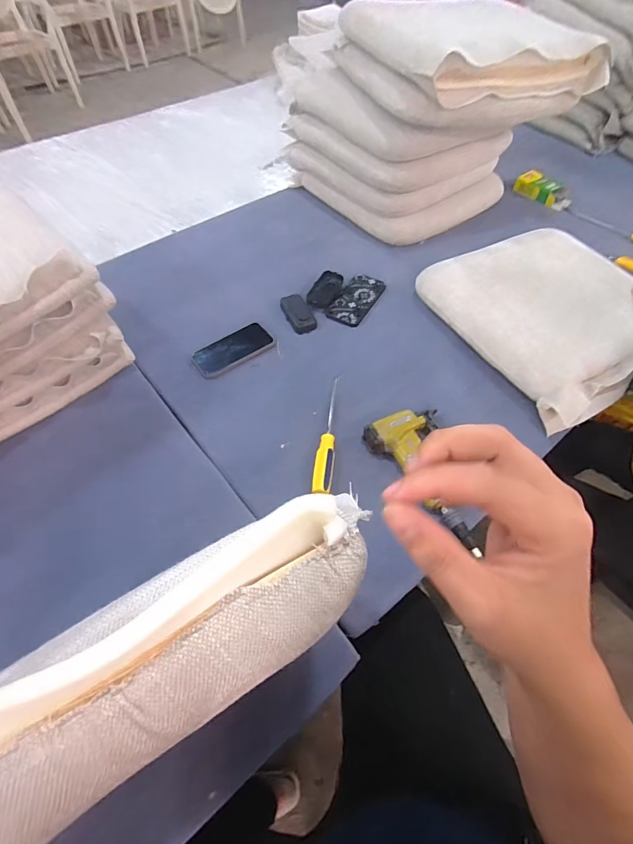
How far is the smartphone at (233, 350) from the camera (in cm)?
83.4
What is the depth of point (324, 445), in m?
0.697
